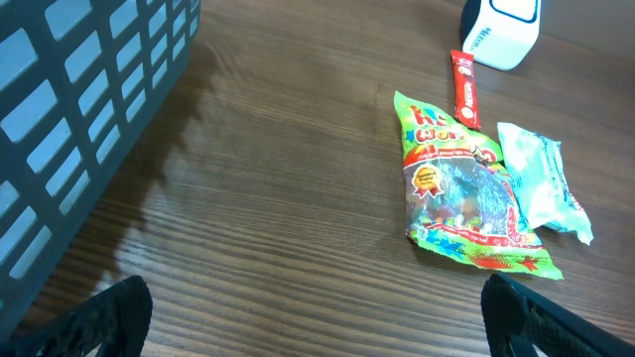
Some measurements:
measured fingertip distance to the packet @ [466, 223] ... 21.5 cm
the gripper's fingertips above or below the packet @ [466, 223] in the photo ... below
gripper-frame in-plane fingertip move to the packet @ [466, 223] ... right: 12.5 cm, down: 8.0 cm
